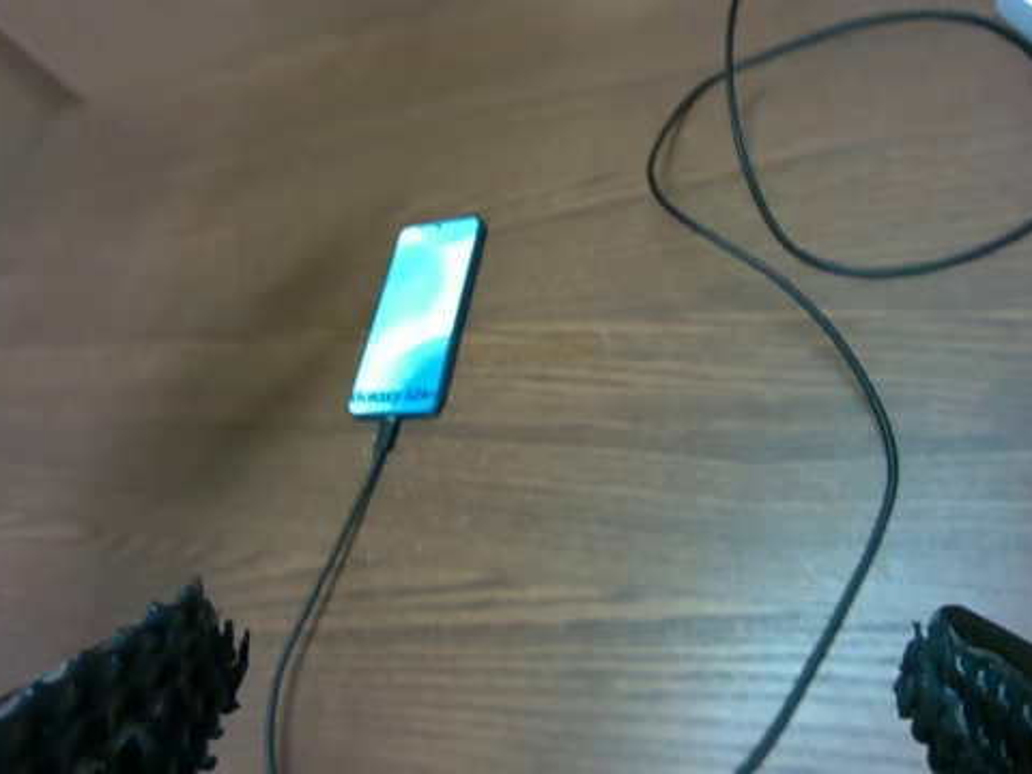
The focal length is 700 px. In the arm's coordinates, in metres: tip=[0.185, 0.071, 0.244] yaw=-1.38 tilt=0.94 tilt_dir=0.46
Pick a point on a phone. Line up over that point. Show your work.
Phone: pixel (428, 287)
Going straight down, the gripper lands at: (787, 703)
Offset right in the image ≈ -0.217 m
Offset up in the image ≈ 0.274 m
Image right, in the arm's axes = (cos(yaw), sin(yaw)) = (cos(-1.38), sin(-1.38)) = (0.190, -0.982)
Image up, in the arm's axes = (-sin(yaw), cos(yaw)) = (0.982, 0.190)
Move = offset right · image right + offset up · image up = -0.217 · (0.190, -0.982) + 0.274 · (0.982, 0.190) = (0.228, 0.265) m
Goal = tip + move = (0.185, 0.071) + (0.228, 0.265) = (0.413, 0.336) m
Length of the move = √(0.228² + 0.265²) = 0.350 m
Already lined up (within 0.02 m)? 0.350 ≥ 0.02, so no
